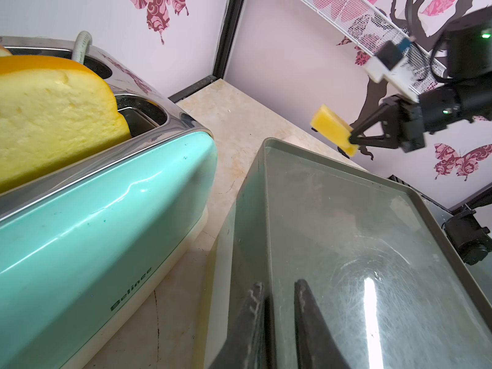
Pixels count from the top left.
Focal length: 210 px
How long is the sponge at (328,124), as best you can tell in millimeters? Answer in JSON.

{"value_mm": 95}

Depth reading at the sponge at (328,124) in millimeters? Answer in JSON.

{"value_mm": 353}

